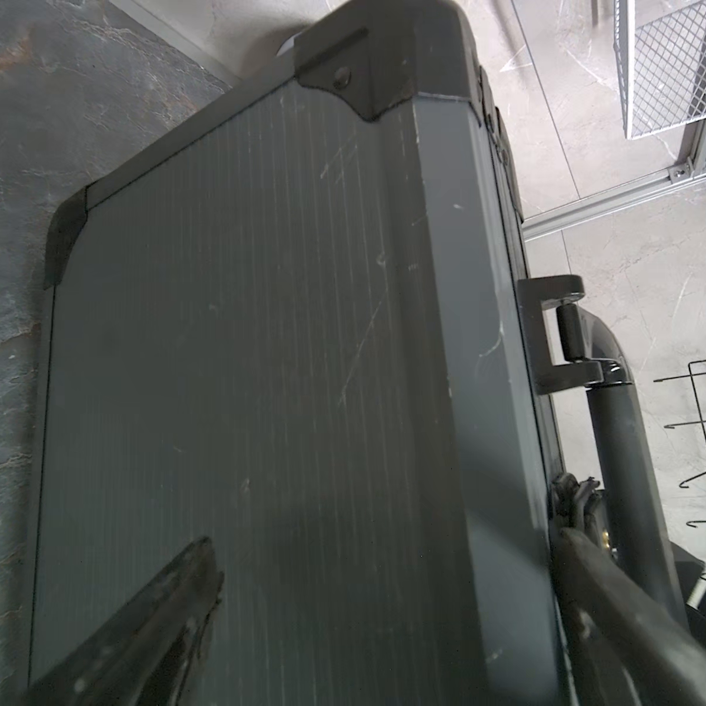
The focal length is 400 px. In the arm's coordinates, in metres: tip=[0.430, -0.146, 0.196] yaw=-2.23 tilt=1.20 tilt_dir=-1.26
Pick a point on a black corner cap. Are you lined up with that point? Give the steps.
Black corner cap: pixel (382, 52)
Spot straight below the gripper: (382, 564)
Error right in the picture ≈ -0.030 m
Error up in the picture ≈ 0.120 m
Picture right, in the arm's axes = (cos(yaw), sin(yaw)) = (cos(-2.23), sin(-2.23)) = (-0.612, -0.790)
Picture up, in the arm's axes = (-sin(yaw), cos(yaw)) = (0.790, -0.612)
Move = error right × picture right + error up × picture up = -0.030 × (-0.612, -0.790) + 0.120 × (0.790, -0.612) = (0.113, -0.050) m
Target = tip + move = (0.430, -0.146) + (0.113, -0.050) = (0.543, -0.196) m
Distance to move = √(0.113² + (-0.050)²) = 0.124 m
Lined up (within 0.02 m)? 0.124 ≥ 0.02, so no
